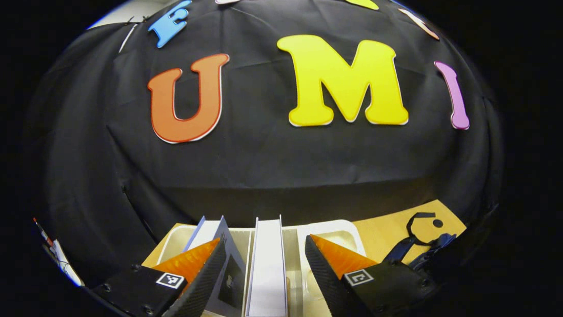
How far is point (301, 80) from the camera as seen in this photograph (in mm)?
349

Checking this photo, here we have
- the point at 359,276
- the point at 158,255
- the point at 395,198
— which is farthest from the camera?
the point at 395,198

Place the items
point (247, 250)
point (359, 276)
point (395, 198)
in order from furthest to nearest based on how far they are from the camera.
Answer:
1. point (395, 198)
2. point (247, 250)
3. point (359, 276)

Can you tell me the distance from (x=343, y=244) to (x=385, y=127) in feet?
1.14

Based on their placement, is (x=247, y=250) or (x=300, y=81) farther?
(x=300, y=81)

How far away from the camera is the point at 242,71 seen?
0.35 meters

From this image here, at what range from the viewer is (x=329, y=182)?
1.333 feet

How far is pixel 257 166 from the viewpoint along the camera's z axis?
1.337 ft

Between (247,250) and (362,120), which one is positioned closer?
(247,250)

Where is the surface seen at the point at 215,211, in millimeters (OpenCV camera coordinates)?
(-202, 185, 446)

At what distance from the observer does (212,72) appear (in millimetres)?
347

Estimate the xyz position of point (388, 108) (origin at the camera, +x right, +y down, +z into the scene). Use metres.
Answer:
(0.294, -0.158, 0.351)

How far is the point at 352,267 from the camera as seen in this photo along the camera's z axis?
75 mm

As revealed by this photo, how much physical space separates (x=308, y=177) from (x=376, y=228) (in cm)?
30.9

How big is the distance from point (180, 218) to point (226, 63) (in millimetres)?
601

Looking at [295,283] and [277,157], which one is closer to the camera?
[295,283]

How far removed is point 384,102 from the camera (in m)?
0.35

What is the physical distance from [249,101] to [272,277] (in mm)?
389

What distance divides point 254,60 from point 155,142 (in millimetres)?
398

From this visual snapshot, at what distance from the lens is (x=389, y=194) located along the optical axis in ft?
1.37

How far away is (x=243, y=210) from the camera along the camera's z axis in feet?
1.44

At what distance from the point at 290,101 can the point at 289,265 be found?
1.349 feet

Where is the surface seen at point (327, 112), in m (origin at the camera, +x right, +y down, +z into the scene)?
(0.114, -0.127, 0.370)
